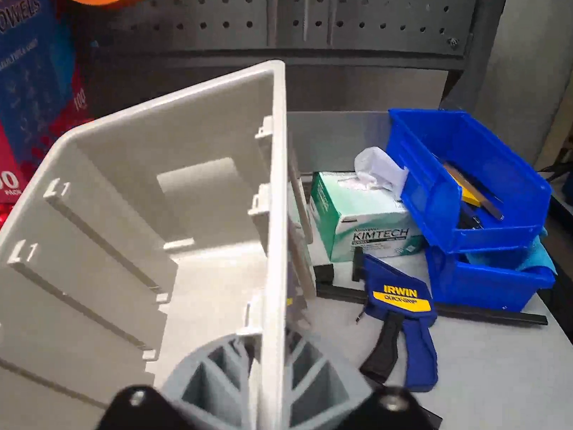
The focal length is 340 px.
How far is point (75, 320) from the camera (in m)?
0.177
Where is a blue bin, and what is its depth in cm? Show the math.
Pixel: (435, 186)
Opposite edges: (406, 180), (547, 185)
Apparent size = √((547 - 406)² + (185 - 180)²) = 141 px
Real size ≈ 13.8 cm
Depth = focal length × real size / apparent size = 340 × 13.8 / 141 = 33.3 cm
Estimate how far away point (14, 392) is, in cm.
13.6
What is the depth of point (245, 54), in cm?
38.5
